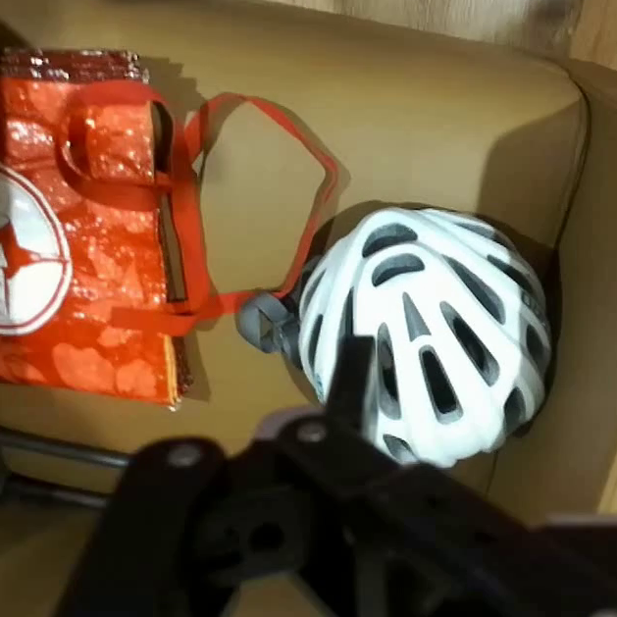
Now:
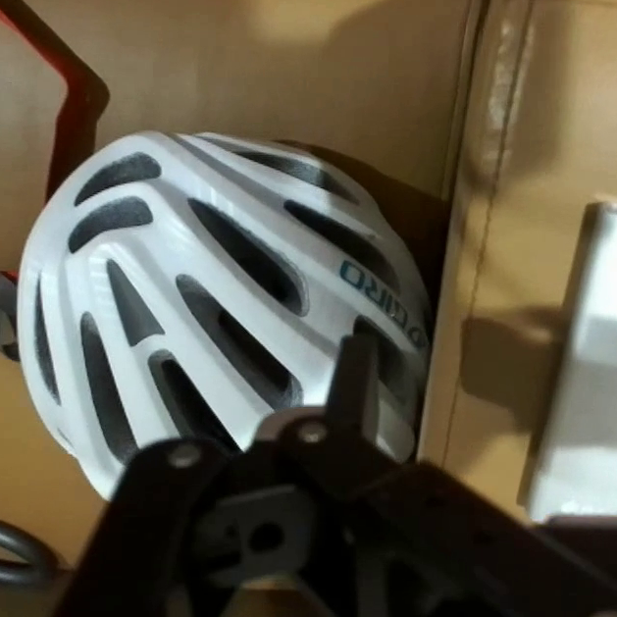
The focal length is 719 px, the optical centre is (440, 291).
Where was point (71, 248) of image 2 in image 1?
[374, 283]
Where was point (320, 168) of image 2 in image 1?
[493, 231]
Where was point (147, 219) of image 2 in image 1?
[421, 267]
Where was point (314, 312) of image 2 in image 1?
[507, 322]
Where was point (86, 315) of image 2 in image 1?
[383, 324]
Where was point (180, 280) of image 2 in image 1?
[442, 304]
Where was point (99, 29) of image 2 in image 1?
[348, 138]
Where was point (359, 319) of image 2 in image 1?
[527, 326]
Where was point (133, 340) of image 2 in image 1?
[412, 339]
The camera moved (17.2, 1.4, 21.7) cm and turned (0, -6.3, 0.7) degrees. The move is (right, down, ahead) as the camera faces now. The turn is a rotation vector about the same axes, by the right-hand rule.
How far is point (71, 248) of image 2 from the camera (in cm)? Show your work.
Same point in image 1: (374, 283)
Lens distortion: small
Without the rotation = (374, 283) rotated by (0, 6.3, -0.7) degrees = (453, 283)
Disparity in x = 453 - 71 = 382 px
Pixels from centre = 453 - 440 = 13 px
Depth = (focal length * move right - pixels from centre * move ahead) / disparity = (719 * 17.2 - 13 * 21.7) / 382 = (12366.8 - 282.1) / 382 = 12084.7 / 382 = 31.6 cm
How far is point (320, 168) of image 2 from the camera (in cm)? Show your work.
Same point in image 1: (493, 231)
Lens distortion: small
Without the rotation = (493, 231) rotated by (0, 6.3, -0.7) degrees = (573, 229)
Disparity in x = 573 - 320 = 253 px
Pixels from centre = 573 - 440 = 133 px
Depth = (focal length * move right - pixels from centre * move ahead) / disparity = (719 * 17.2 - 133 * 21.7) / 253 = (12366.8 - 2886.1) / 253 = 9480.7 / 253 = 37.5 cm
